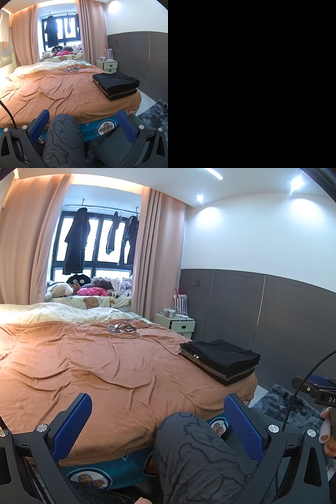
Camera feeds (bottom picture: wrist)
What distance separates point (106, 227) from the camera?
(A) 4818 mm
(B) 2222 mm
(B)
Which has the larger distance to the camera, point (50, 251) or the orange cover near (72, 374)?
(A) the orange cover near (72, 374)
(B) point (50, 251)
(B)
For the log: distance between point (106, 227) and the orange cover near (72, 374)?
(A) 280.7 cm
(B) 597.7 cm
(A)
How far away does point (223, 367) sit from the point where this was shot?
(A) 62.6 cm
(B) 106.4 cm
(A)
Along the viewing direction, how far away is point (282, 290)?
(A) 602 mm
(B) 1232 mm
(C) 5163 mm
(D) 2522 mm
(B)
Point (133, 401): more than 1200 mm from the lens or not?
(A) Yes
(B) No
(B)
